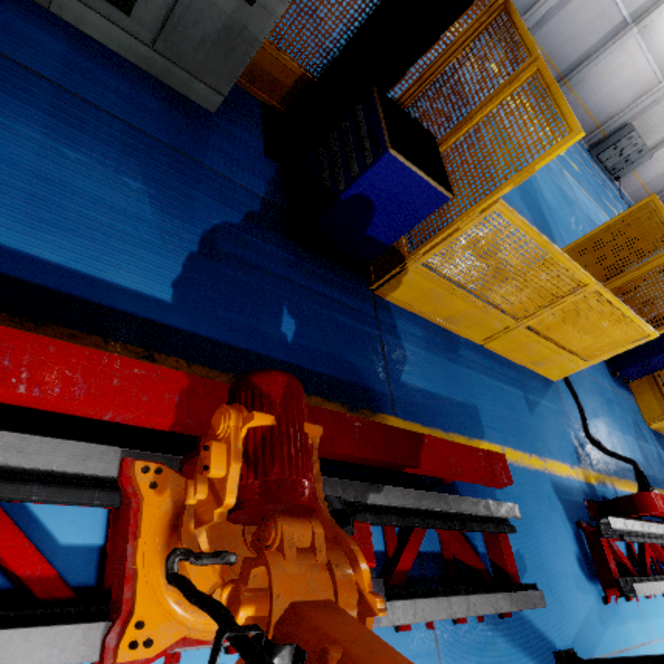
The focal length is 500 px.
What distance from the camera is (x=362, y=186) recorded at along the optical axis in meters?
4.13

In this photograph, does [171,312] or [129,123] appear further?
[129,123]

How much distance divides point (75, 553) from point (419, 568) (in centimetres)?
245

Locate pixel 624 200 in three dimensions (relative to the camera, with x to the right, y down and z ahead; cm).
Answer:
(1637, -721, 2809)

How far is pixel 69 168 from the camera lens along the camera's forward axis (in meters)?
3.28

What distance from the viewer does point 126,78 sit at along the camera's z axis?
13.4 feet

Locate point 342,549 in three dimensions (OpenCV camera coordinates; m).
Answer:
(0.03, 0.75, 1.66)

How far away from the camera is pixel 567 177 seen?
17664 millimetres

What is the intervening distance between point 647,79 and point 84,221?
1139 inches

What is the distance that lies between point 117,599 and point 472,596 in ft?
7.95

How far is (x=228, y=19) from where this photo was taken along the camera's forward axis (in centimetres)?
402

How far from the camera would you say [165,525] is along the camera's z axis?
81.5 inches

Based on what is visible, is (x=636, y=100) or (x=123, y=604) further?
(x=636, y=100)

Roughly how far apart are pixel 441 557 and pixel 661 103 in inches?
1162

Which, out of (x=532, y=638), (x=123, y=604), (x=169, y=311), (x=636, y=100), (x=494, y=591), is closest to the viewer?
(x=123, y=604)

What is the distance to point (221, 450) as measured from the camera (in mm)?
1699

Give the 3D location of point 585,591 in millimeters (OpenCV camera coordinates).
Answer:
(2725, 2806, 5147)

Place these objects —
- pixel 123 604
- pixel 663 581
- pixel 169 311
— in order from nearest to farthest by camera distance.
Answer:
pixel 123 604, pixel 169 311, pixel 663 581

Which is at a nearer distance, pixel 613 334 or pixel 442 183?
pixel 442 183

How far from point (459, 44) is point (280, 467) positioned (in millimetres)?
5013

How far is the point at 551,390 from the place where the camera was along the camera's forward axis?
23.7 ft

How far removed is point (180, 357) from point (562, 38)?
25.2m

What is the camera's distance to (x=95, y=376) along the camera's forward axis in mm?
2064
